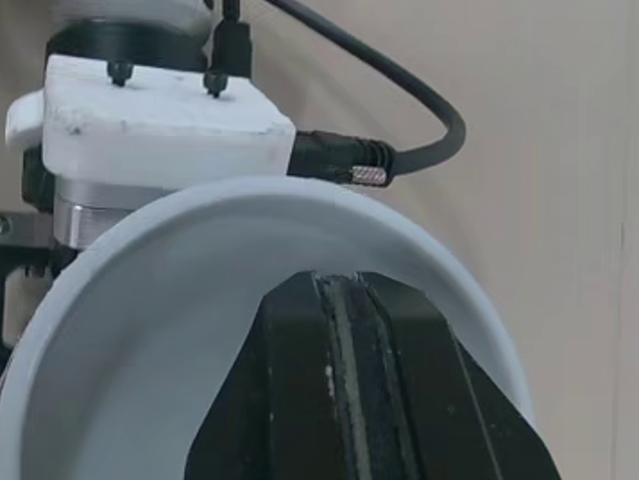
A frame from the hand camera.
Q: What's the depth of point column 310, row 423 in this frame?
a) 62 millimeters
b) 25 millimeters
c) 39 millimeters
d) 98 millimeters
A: a
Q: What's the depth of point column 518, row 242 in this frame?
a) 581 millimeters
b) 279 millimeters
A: b
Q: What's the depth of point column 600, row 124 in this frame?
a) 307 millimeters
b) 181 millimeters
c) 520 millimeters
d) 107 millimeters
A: a
